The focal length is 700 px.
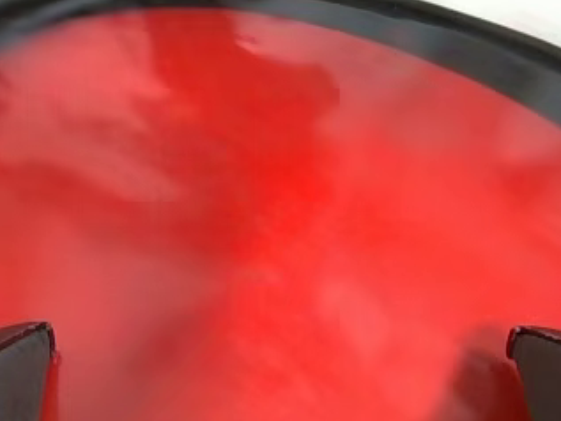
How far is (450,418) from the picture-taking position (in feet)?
0.335

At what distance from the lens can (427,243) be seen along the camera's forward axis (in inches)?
4.97

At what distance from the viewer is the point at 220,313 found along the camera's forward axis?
0.373 ft

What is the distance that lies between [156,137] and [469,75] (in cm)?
6.8

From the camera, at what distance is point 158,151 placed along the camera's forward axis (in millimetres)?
139

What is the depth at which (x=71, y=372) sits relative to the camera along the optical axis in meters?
0.104

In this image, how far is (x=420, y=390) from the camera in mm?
105

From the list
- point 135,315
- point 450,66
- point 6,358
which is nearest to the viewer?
point 6,358

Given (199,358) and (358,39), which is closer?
(199,358)

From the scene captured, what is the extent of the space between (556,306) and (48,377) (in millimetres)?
83

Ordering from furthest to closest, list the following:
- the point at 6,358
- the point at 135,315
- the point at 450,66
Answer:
1. the point at 450,66
2. the point at 135,315
3. the point at 6,358

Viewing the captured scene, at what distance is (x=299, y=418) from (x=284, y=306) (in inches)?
0.80

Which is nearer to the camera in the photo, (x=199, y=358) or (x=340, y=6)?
(x=199, y=358)

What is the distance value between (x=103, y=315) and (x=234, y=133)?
49mm

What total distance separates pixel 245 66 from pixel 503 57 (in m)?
0.056

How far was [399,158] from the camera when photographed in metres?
0.141

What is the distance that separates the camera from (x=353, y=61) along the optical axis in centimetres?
15.7

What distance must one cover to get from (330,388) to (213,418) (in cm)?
1.8

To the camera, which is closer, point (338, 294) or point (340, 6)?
point (338, 294)

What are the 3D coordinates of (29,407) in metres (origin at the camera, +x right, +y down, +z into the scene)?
(-0.034, 0.027, 0.090)

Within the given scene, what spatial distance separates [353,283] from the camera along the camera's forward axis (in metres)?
0.119

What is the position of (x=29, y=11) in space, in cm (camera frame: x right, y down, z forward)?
(-5.3, -4.2, 14.9)

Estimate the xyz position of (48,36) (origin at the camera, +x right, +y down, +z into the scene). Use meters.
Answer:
(-0.049, -0.037, 0.149)
